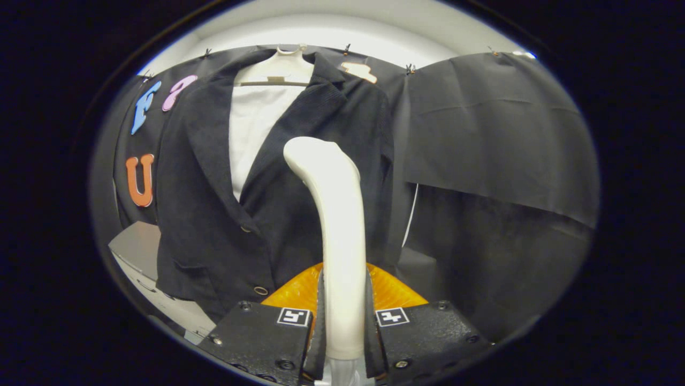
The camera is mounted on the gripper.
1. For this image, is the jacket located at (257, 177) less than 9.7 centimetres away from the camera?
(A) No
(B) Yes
(A) No
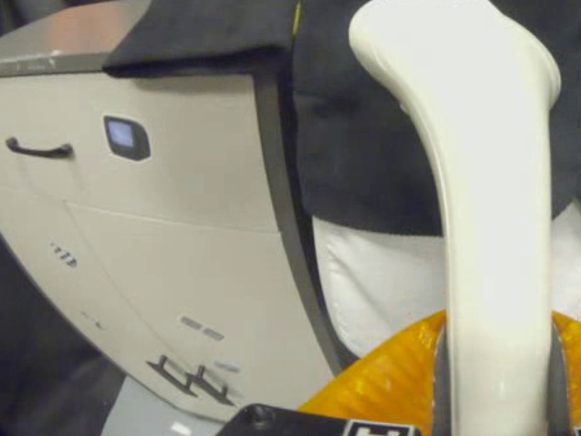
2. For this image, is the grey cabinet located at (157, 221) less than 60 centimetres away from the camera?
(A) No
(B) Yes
(B) Yes
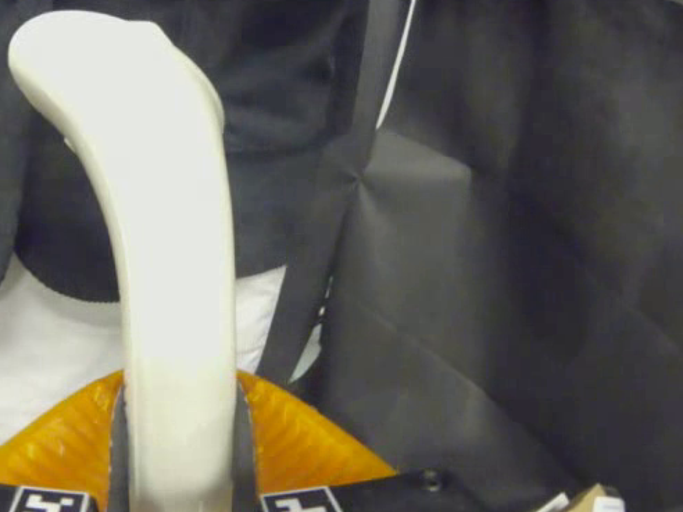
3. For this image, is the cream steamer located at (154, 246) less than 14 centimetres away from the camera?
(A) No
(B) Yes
(B) Yes
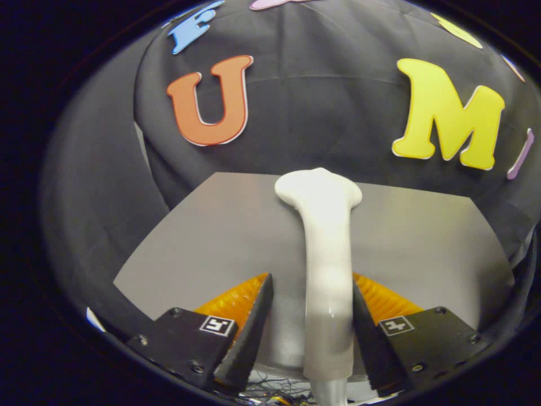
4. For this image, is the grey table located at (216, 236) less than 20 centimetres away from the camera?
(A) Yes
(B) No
(A) Yes
